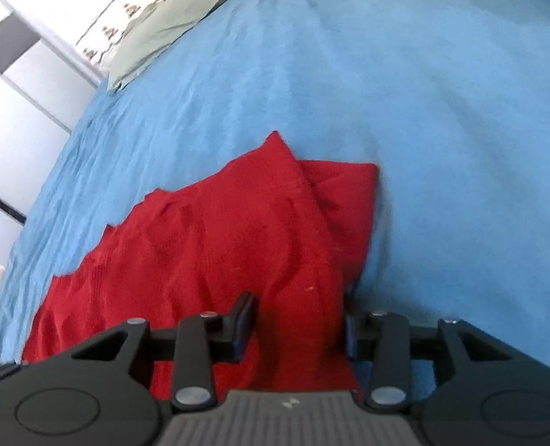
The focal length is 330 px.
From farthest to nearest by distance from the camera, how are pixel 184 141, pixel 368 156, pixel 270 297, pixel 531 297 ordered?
1. pixel 184 141
2. pixel 368 156
3. pixel 270 297
4. pixel 531 297

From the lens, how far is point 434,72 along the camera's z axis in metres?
0.179

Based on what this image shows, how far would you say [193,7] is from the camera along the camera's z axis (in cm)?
76.0

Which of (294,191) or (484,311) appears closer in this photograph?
(484,311)

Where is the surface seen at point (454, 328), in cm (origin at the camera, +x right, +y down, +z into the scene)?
(5.0, 2.9, 8.1)

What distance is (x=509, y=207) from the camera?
112mm

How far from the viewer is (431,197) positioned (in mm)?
139

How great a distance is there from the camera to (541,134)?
11.3 cm

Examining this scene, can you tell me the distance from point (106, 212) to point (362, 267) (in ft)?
1.309

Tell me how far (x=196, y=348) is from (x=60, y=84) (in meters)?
1.701

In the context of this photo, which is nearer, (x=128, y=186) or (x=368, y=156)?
(x=368, y=156)

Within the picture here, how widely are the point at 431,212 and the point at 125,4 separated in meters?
1.440

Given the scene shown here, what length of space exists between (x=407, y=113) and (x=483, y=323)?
12.7 cm

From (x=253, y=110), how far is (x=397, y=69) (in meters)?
0.144

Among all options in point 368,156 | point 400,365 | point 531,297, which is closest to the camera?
point 400,365

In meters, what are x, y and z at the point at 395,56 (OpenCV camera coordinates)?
(0.087, -0.124, 0.214)

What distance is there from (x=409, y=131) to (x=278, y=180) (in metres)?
0.077

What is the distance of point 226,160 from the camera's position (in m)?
0.277

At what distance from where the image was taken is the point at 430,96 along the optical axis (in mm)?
171

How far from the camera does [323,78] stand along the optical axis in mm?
257

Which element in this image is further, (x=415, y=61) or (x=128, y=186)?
(x=128, y=186)

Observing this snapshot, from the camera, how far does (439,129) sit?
6.13 inches

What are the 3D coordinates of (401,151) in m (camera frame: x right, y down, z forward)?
(0.066, -0.038, 0.165)
